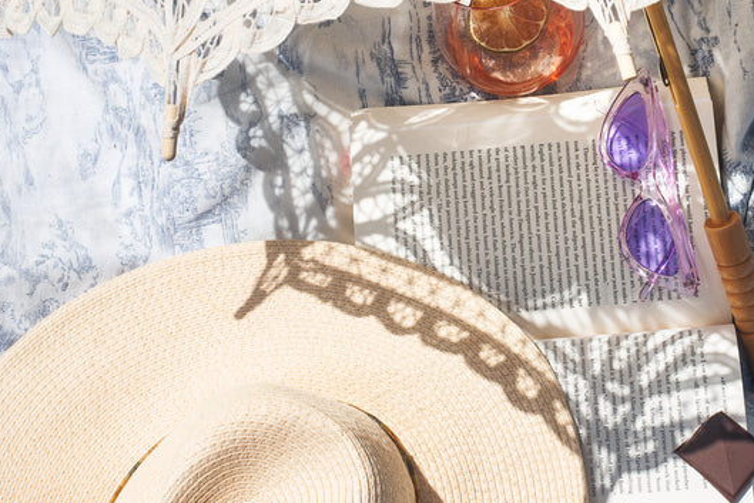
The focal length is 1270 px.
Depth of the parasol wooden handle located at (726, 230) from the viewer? roughly 0.643 m
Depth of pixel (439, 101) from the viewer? roughly 0.778 m
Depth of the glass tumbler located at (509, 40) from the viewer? roughly 0.765 m
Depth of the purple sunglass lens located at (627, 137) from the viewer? roughly 0.748 m
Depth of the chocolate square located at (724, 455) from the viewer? roughly 0.721 m
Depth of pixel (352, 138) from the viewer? roughly 0.772 m
